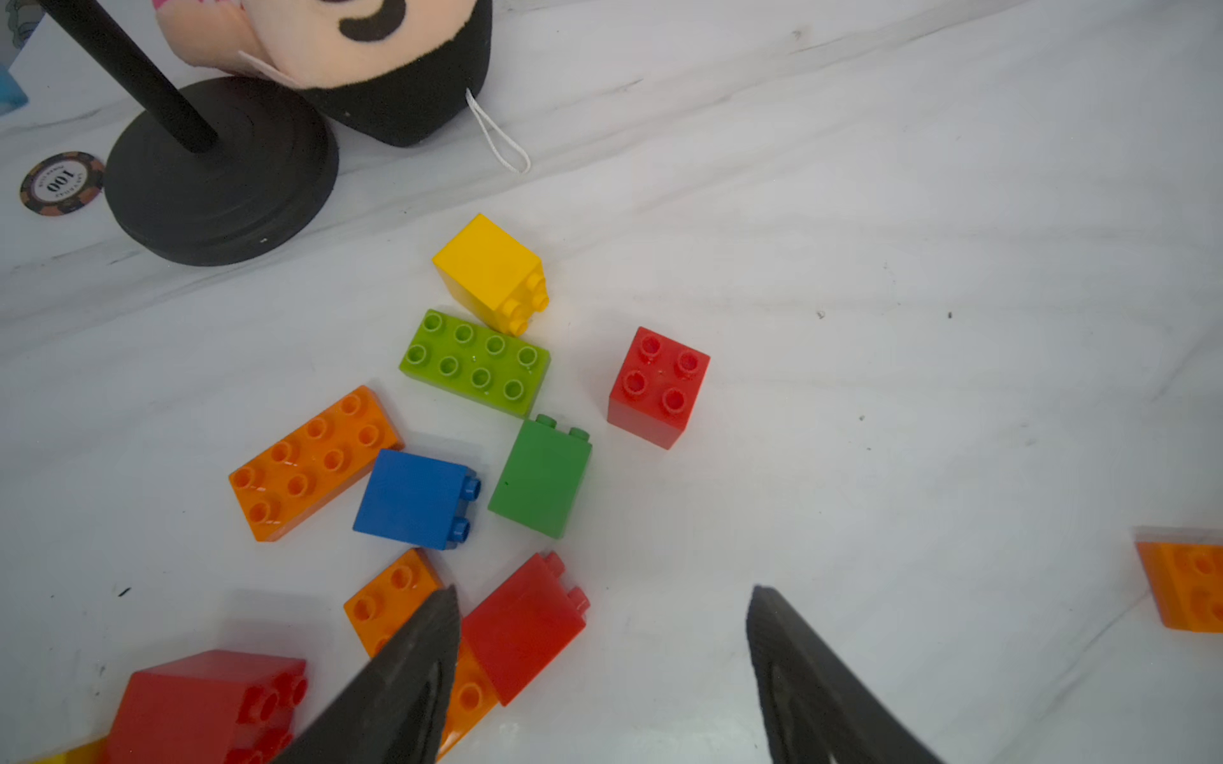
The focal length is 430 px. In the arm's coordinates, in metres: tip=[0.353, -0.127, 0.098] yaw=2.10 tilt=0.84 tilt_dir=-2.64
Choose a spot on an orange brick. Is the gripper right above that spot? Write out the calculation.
Orange brick: at (390, 596)
Spot straight below the gripper: (599, 585)
Offset right in the picture ≈ -0.082 m
Offset up in the picture ≈ -0.003 m
Picture right, in the arm's axes = (cos(yaw), sin(yaw)) = (cos(2.10), sin(2.10)) = (-0.505, 0.863)
Picture up, in the arm's axes = (-sin(yaw), cos(yaw)) = (-0.863, -0.505)
Move = offset right * picture right + offset up * picture up = -0.082 * (-0.505, 0.863) + (-0.003) * (-0.863, -0.505) = (0.044, -0.069) m
Goal = tip + move = (0.353, -0.127) + (0.044, -0.069) = (0.397, -0.196) m
Length of the move = sqrt(0.044^2 + (-0.069)^2) = 0.082 m
Lined up (within 0.02 m)? 0.082 >= 0.02, so no
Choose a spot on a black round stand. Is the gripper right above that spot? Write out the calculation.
Black round stand: at (218, 173)
Spot straight below the gripper: (599, 585)
Offset right in the picture ≈ -0.197 m
Offset up in the picture ≈ 0.181 m
Picture right, in the arm's axes = (cos(yaw), sin(yaw)) = (cos(2.10), sin(2.10)) = (-0.505, 0.863)
Picture up, in the arm's axes = (-sin(yaw), cos(yaw)) = (-0.863, -0.505)
Move = offset right * picture right + offset up * picture up = -0.197 * (-0.505, 0.863) + 0.181 * (-0.863, -0.505) = (-0.057, -0.261) m
Goal = tip + move = (0.353, -0.127) + (-0.057, -0.261) = (0.296, -0.388) m
Length of the move = sqrt((-0.057)^2 + (-0.261)^2) = 0.267 m
Lined up (within 0.02 m)? 0.267 >= 0.02, so no
